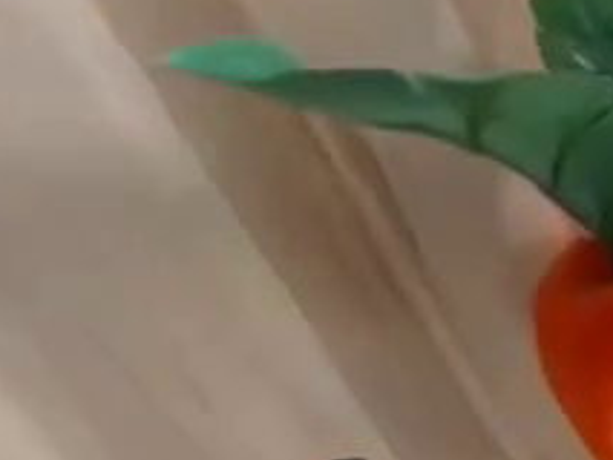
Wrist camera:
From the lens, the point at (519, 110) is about 10.5 cm away.
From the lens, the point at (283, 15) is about 14.8 cm away.
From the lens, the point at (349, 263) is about 15.5 cm away.
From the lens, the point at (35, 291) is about 15.6 cm away.
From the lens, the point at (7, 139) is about 15.2 cm away.
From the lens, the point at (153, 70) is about 15.0 cm away.
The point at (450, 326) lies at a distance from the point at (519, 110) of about 6.1 cm.
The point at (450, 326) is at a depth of 15.7 cm.
